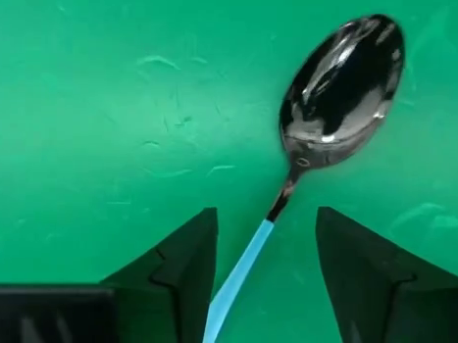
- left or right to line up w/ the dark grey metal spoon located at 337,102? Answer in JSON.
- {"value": "right"}
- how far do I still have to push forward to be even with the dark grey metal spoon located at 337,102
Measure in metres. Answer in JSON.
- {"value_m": 0.04}
